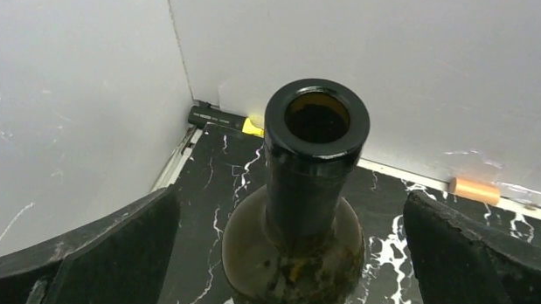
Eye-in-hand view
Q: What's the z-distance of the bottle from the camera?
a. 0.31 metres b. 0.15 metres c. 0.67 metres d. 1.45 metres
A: b.
